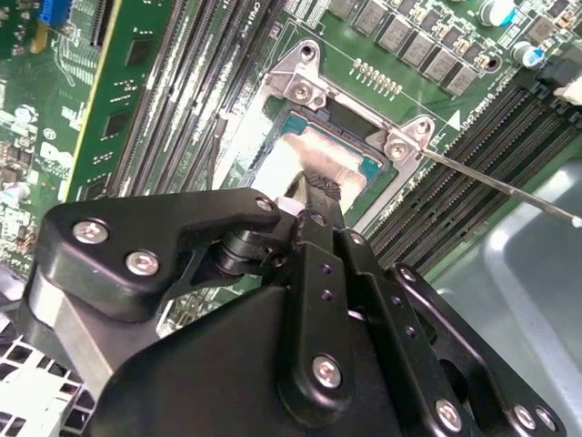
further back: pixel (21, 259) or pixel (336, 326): pixel (21, 259)
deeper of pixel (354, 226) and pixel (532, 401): pixel (354, 226)
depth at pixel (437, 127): 14.8 cm
